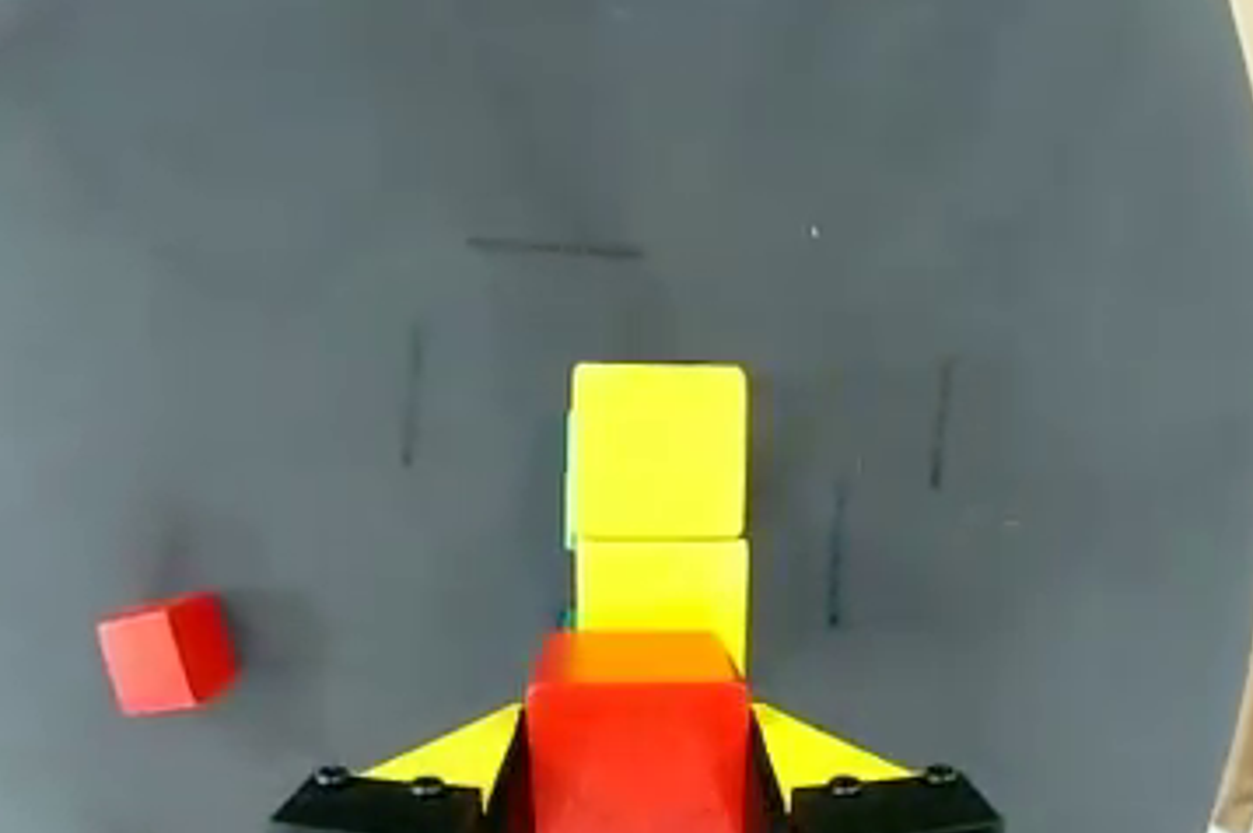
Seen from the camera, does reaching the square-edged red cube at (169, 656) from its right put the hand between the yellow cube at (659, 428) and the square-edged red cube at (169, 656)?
yes

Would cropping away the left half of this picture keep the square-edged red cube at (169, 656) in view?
no

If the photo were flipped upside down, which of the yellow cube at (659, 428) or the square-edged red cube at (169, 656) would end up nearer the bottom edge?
the yellow cube

